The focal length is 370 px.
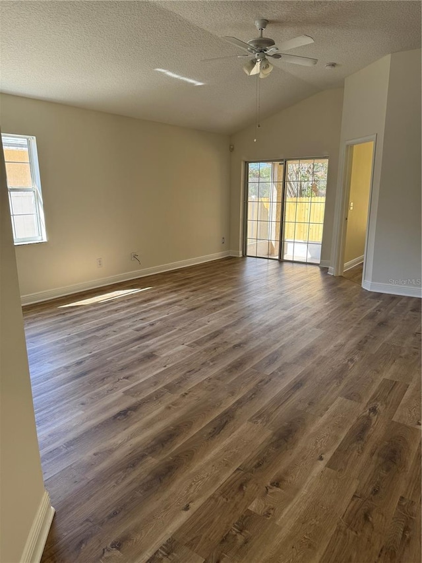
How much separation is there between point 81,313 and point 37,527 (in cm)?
323

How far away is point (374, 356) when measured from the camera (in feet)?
11.0

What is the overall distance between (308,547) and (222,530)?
0.37 m

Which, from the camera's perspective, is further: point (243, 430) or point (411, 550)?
point (243, 430)

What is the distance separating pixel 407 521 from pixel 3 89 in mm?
5323

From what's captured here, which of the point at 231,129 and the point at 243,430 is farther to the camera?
the point at 231,129

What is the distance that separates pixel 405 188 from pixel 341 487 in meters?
4.34

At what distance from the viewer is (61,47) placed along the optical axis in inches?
144

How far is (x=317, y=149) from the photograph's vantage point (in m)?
6.92

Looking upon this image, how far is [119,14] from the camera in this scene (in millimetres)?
3359

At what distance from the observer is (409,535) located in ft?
5.28

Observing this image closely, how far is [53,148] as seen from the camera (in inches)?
195

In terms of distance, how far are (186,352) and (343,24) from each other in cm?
374

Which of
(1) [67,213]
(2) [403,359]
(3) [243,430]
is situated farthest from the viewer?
(1) [67,213]

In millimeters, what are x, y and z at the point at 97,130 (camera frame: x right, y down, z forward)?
(-1654, -2196, 5418)

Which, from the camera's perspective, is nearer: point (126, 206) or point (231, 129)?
point (126, 206)

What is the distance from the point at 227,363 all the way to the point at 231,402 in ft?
2.00

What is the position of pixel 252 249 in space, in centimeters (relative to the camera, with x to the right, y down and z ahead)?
(93, -72, 843)

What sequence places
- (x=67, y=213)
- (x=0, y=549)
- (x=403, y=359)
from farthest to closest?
1. (x=67, y=213)
2. (x=403, y=359)
3. (x=0, y=549)

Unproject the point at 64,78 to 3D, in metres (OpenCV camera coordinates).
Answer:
(-1.67, -2.32, 4.27)

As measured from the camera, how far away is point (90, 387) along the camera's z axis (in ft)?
9.45

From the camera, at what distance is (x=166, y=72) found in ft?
15.4

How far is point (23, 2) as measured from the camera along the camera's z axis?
2.95m
